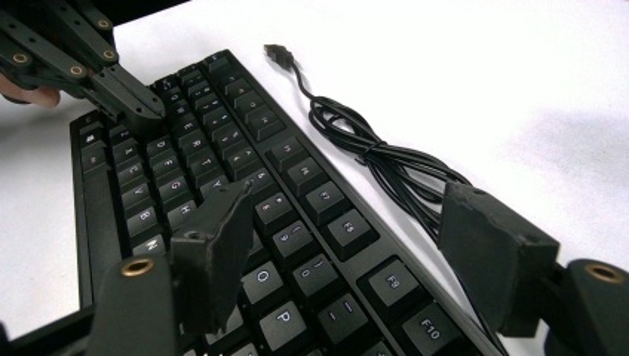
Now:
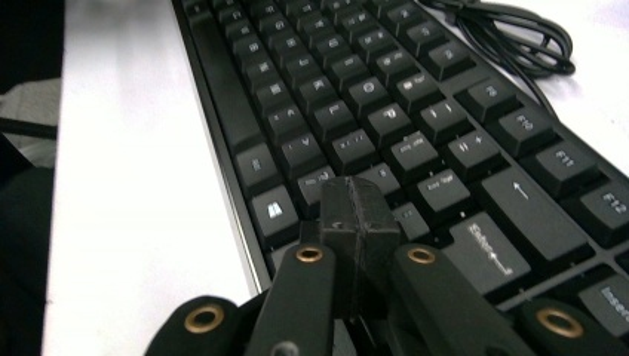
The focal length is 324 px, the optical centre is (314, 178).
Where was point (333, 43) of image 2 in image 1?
hidden
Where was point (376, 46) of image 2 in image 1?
[273, 216]
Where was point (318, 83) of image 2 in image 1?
hidden
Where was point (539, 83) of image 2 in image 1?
hidden
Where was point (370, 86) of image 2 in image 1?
[264, 275]
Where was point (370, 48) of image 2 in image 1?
[267, 218]
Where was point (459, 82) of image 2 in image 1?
[361, 263]
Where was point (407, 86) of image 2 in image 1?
[304, 275]
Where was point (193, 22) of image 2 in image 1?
[87, 177]
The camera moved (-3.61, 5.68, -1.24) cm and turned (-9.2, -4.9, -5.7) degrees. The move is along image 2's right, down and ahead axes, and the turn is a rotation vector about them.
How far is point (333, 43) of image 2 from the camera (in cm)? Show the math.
Match in image 1: hidden, so can't triangulate
Depth by eye ≈ 16.5 cm
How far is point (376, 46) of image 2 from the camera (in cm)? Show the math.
Match in image 1: (273, 216)
Lens distortion: small
With the camera's turn undone = (273, 216) rotated by (9.2, 4.9, 5.7) degrees = (300, 161)
Disparity in y = 161 − 46 = 115 px
Pixels from centre = 161 − 178 = -17 px
Depth = (focal length × move down − pixels from centre × move ahead) ÷ disparity = (324 × 5.68 − (-17) × (-1.24)) ÷ 115 = (1840.32 − 21.08) ÷ 115 = 1819.24 ÷ 115 = 15.8 cm
